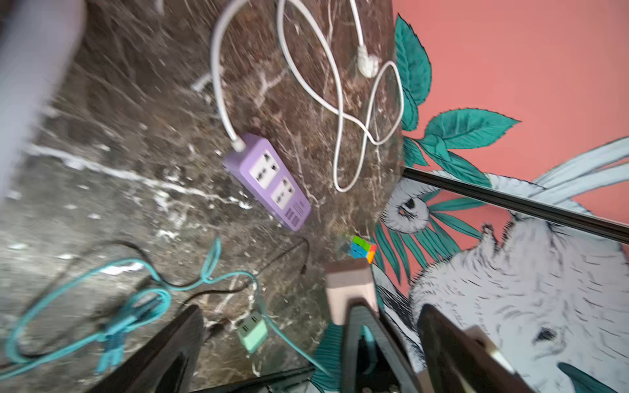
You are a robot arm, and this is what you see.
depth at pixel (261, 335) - 36.9 cm
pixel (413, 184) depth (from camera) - 89.5 cm
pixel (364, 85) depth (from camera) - 44.3 cm
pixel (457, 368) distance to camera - 7.3 cm
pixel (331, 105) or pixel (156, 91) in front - Pixel (156, 91)
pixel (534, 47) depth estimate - 40.9 cm
